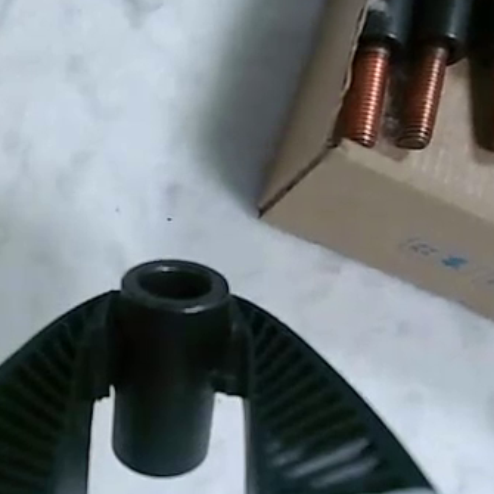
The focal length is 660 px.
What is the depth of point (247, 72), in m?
0.204
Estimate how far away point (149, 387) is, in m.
0.122
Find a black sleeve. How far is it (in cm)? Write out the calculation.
Position in the image: (167, 384)
Opposite edges: (177, 260), (177, 475)
Size in pixels = 475 - 260 = 215 px
Real size ≈ 4.2 cm
Depth = focal length * real size / size in pixels = 660 * 4.2 / 215 = 12.9 cm
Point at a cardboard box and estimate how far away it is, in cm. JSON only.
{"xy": [432, 235], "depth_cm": 15.4}
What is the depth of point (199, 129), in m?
0.194
